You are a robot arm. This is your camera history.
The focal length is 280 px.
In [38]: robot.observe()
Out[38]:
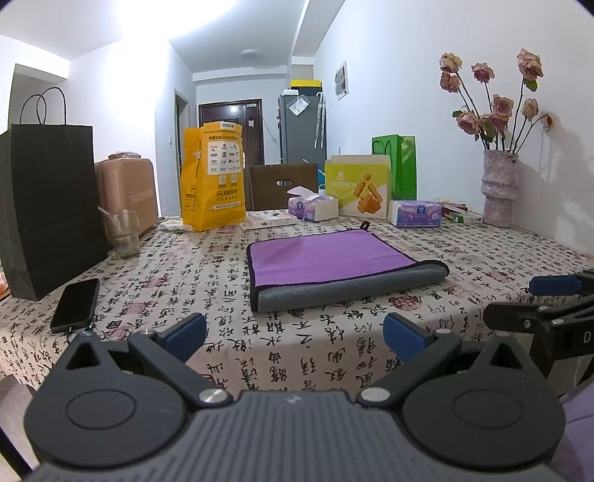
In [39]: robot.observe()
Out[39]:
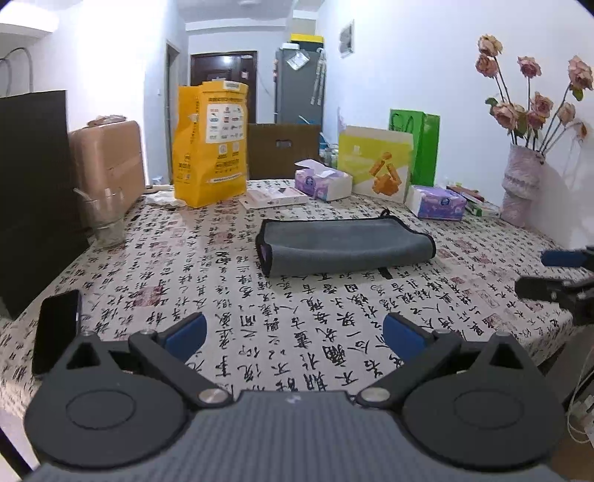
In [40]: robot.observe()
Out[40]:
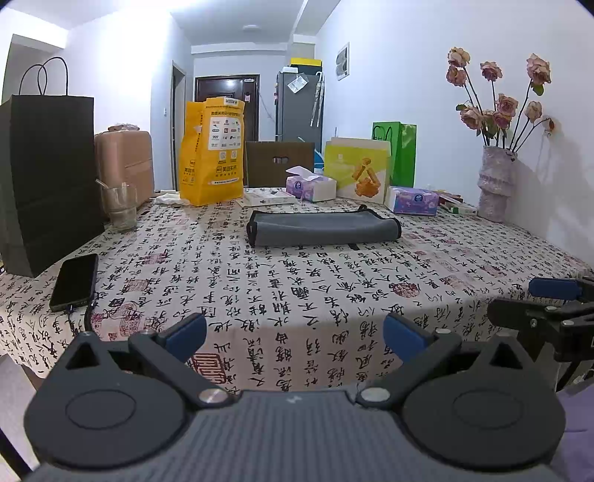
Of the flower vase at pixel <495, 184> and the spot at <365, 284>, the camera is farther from the flower vase at pixel <495, 184>.
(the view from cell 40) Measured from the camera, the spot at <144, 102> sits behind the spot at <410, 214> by 1638 millimetres.
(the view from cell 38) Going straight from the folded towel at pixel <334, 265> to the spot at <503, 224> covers 635 millimetres.
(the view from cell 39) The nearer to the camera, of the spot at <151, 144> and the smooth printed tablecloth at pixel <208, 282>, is the smooth printed tablecloth at pixel <208, 282>.
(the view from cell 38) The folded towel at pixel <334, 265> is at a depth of 472 millimetres.
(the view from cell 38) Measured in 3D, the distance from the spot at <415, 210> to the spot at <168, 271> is 616 millimetres.
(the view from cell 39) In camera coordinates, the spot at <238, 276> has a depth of 398 millimetres.
